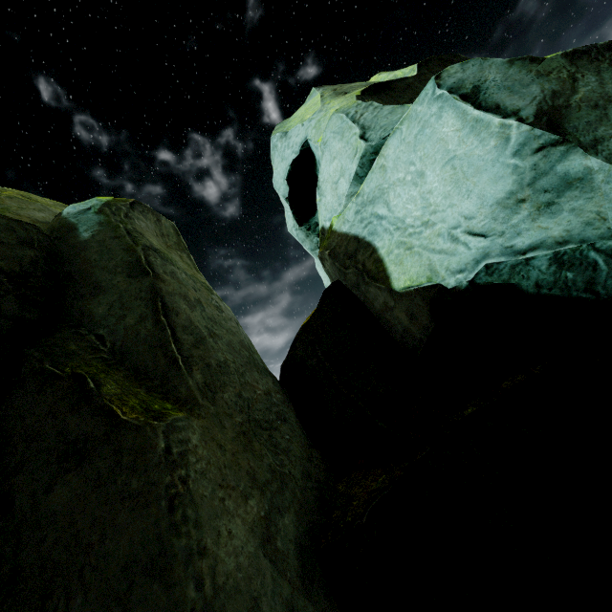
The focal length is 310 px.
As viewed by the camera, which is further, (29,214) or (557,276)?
(29,214)

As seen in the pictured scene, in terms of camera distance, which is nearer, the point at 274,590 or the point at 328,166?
the point at 274,590

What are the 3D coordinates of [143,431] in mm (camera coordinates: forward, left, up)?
(1430, 757, -588)

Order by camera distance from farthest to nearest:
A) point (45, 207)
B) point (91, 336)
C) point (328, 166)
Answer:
point (45, 207) > point (328, 166) > point (91, 336)

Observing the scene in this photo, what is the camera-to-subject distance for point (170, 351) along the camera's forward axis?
2.08m

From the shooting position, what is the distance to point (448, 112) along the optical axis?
76.1 inches

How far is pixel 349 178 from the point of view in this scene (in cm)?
288

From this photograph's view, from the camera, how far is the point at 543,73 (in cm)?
180

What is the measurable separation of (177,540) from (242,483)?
495 millimetres

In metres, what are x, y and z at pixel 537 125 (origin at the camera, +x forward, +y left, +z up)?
(1.65, -1.25, 0.97)

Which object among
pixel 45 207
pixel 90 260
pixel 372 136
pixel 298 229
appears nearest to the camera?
pixel 90 260

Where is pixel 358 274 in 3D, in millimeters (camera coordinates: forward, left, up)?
(2762, -470, 280)

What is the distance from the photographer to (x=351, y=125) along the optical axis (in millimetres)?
2898

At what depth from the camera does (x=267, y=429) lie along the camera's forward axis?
90.2 inches

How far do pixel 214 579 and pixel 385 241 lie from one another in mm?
2345

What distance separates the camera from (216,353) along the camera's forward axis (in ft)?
7.97

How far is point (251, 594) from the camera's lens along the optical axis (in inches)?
48.9

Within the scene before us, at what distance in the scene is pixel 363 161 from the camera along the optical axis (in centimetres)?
274

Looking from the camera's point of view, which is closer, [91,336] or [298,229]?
[91,336]

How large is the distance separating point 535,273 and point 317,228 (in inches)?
136

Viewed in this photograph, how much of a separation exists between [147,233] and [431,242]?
2684mm

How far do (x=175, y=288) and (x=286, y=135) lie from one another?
3.14 m

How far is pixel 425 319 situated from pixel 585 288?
89 centimetres
